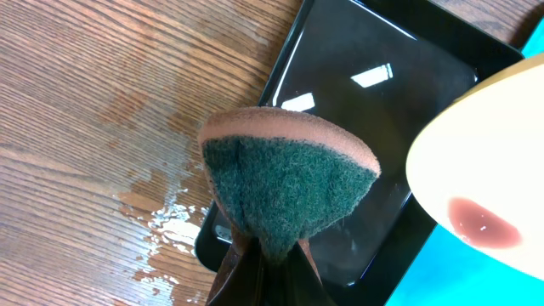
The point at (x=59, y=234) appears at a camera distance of 27 centimeters.
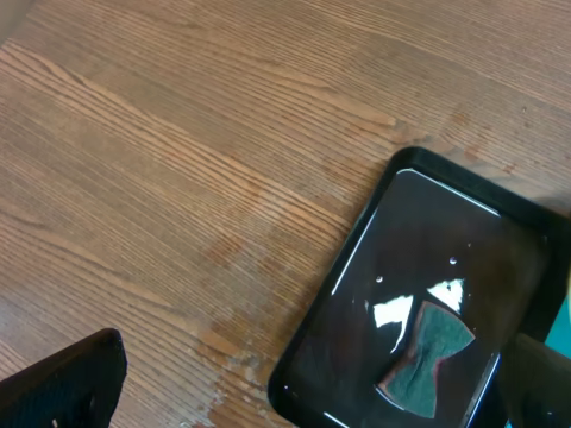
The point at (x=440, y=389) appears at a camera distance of 34 centimeters.
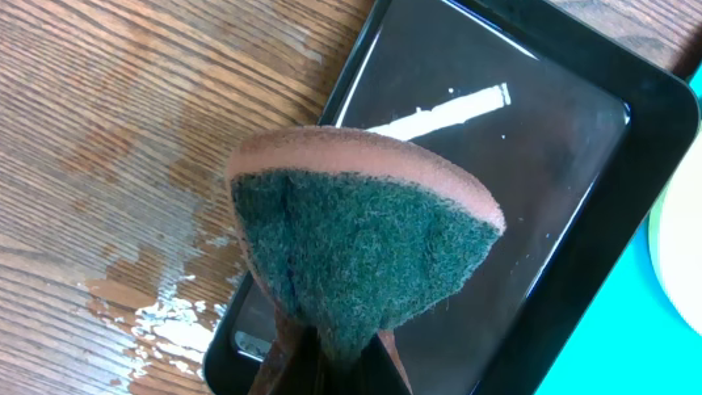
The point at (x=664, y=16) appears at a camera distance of 26 centimeters.
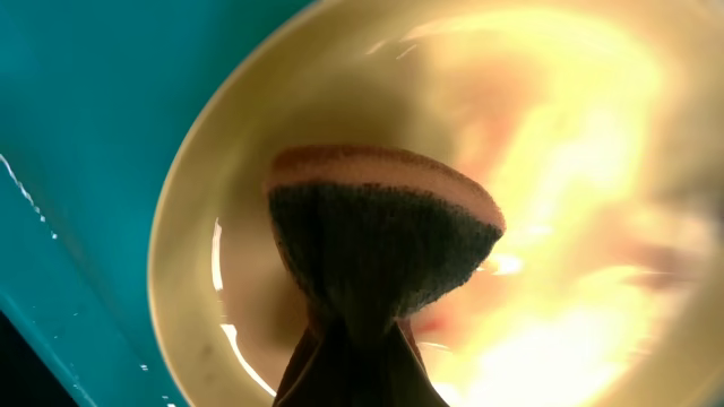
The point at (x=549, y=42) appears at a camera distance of 9 centimeters.
